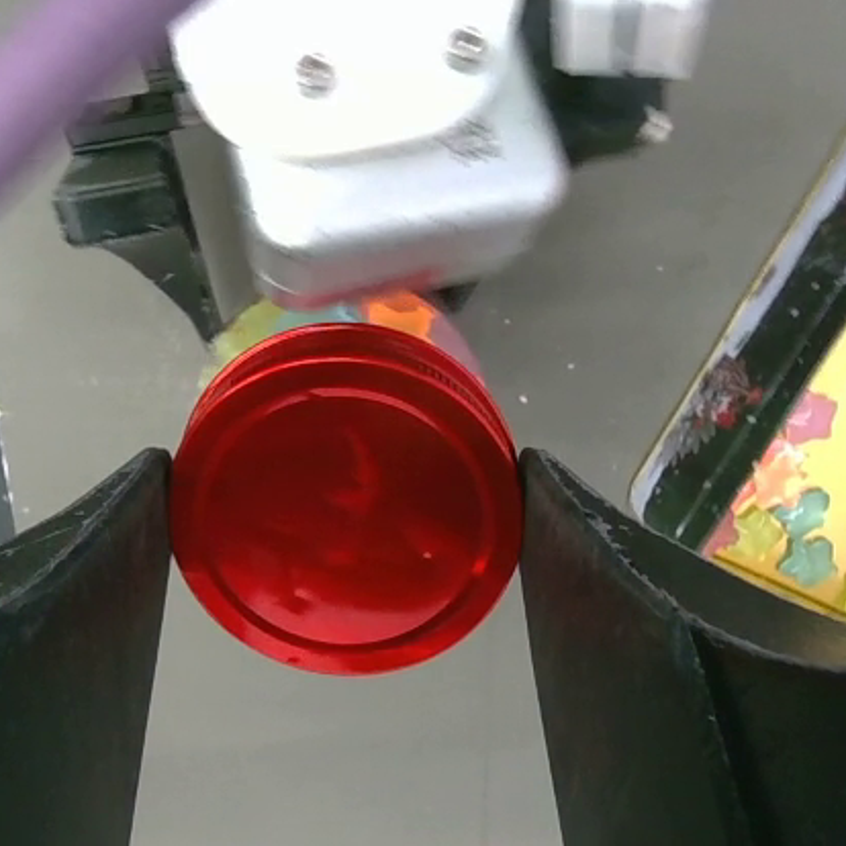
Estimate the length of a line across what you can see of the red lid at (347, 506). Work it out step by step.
Real span ≈ 6.6 cm
Endpoints: (347, 325), (347, 673)
Apparent span = 673 - 325 = 348 px
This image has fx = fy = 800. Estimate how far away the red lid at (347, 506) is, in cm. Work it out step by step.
Distance from the camera = focal length · real span / apparent span = 800 · 6.6 / 348 = 15.2 cm
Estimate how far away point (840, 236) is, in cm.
25.0
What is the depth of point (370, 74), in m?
0.099
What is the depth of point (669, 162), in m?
0.272
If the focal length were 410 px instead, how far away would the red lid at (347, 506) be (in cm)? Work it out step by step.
Distance from the camera = focal length · real span / apparent span = 410 · 6.6 / 348 = 7.8 cm
